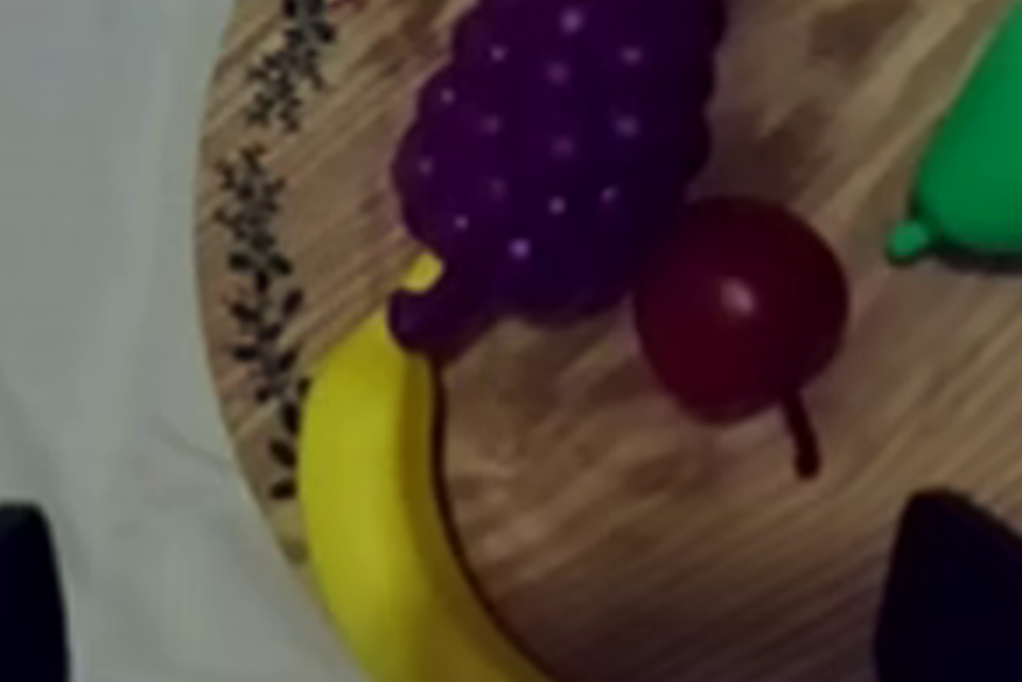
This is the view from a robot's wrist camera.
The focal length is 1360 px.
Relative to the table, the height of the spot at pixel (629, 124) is 4.3 cm.
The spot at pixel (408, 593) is 4.4 cm above the table.
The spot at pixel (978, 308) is 0.0 cm above the table.
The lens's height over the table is 34.4 cm.
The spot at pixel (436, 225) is 5.2 cm above the table.
